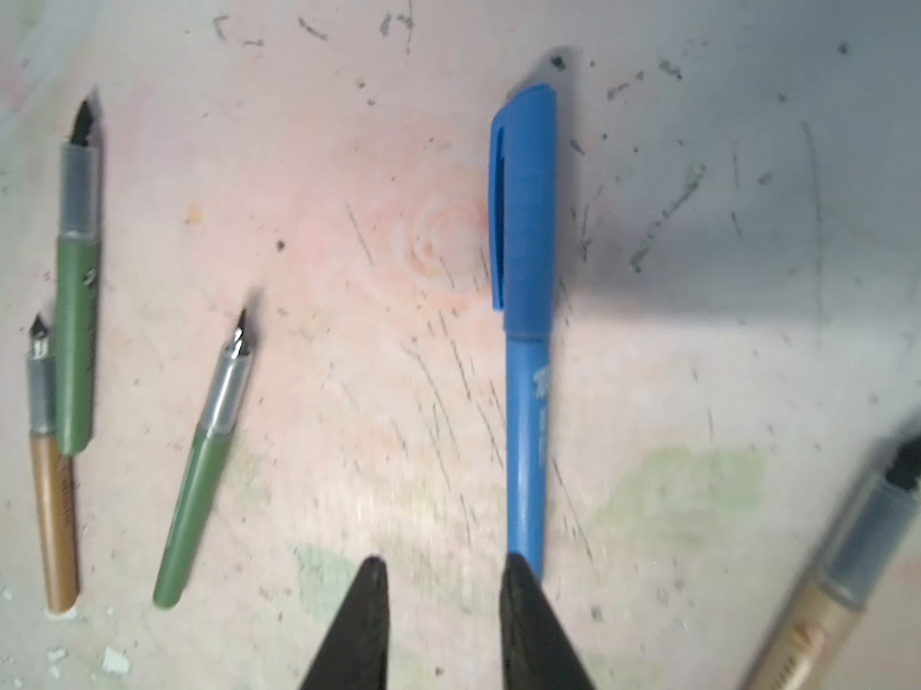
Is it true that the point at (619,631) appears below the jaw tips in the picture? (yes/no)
yes
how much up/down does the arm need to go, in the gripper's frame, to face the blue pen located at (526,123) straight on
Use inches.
2.7 up
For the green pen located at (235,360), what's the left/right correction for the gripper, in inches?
2.6 left
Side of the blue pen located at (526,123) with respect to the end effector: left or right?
right
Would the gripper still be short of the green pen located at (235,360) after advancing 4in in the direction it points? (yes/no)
no
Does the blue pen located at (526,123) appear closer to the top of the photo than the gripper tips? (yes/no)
yes
